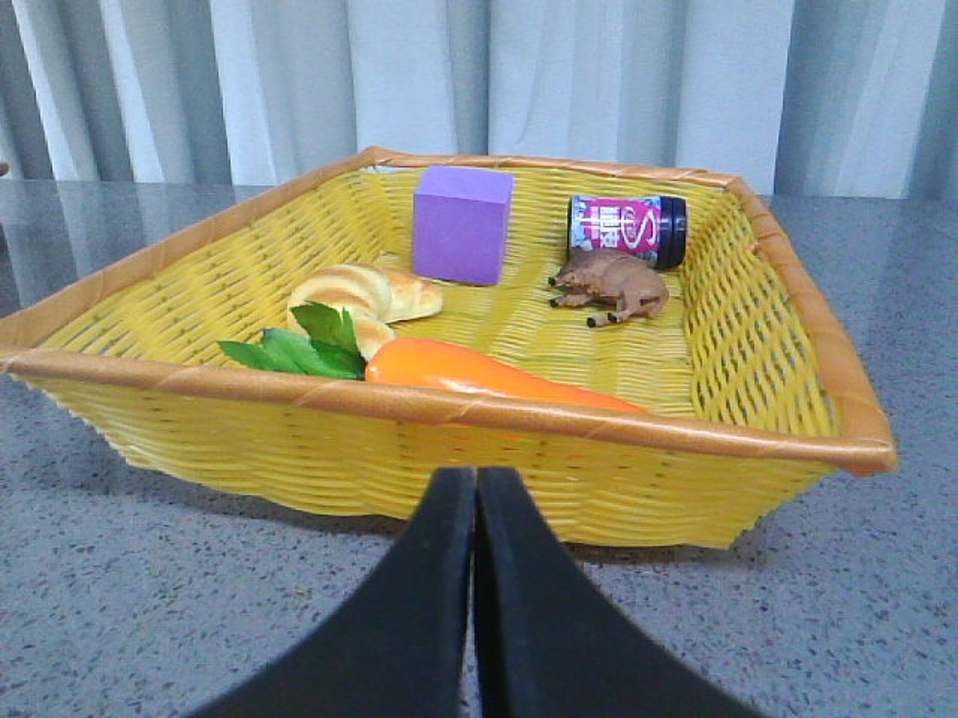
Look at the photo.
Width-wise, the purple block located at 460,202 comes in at 0.059m.
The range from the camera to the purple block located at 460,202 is 0.461m.
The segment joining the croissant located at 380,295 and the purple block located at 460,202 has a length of 0.096m.
